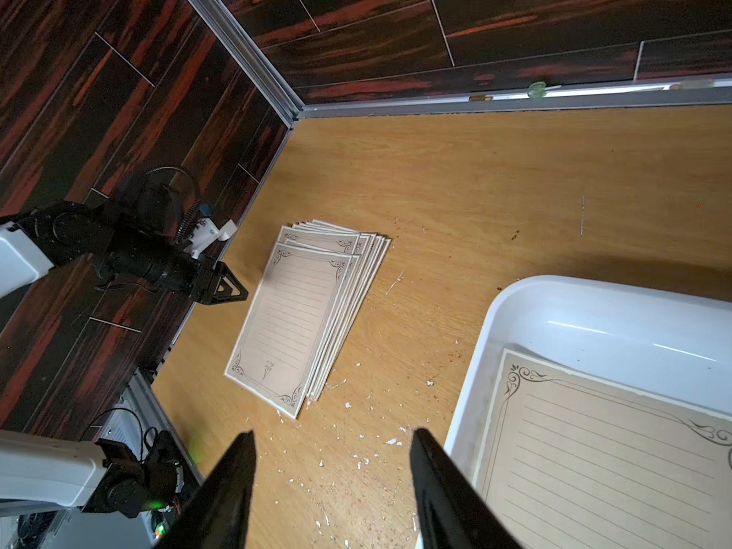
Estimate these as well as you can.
Q: To center the gripper on the paper at column 610, row 465, go left or right?
A: Right
Q: Determine the axial distance between the fingertips and the paper at column 610, row 465.
A: 108 millimeters
Q: To aim the TCP right at the paper at column 610, row 465, is that up or down in the image?
A: Down
